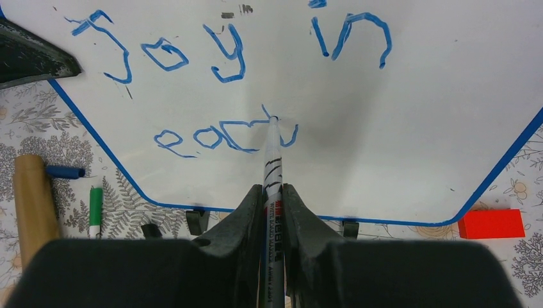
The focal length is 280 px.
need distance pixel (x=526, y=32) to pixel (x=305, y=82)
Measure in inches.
about 3.9 in
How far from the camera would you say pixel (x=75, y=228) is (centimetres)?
about 31.7 cm
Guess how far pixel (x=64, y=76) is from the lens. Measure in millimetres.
about 166 mm
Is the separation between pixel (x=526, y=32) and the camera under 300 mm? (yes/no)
yes
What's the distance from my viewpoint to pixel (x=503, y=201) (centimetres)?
about 26.9 cm
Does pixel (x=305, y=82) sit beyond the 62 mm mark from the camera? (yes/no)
yes
